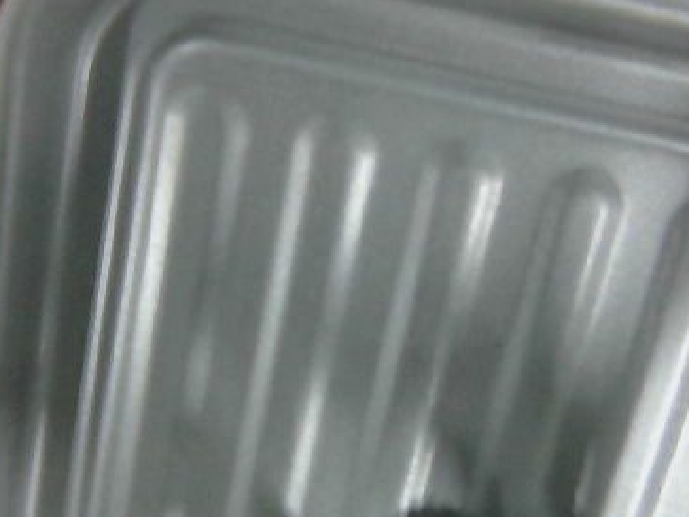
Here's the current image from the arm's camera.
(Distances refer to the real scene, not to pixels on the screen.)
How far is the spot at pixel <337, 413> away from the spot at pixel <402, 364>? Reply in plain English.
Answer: As the crow flies, the spot at pixel <337, 413> to the spot at pixel <402, 364> is 0.6 inches.
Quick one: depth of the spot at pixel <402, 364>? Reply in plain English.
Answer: The spot at pixel <402, 364> is at a depth of 5.8 inches.
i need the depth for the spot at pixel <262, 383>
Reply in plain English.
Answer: The distance between the camera and the spot at pixel <262, 383> comes out to 5.8 inches.
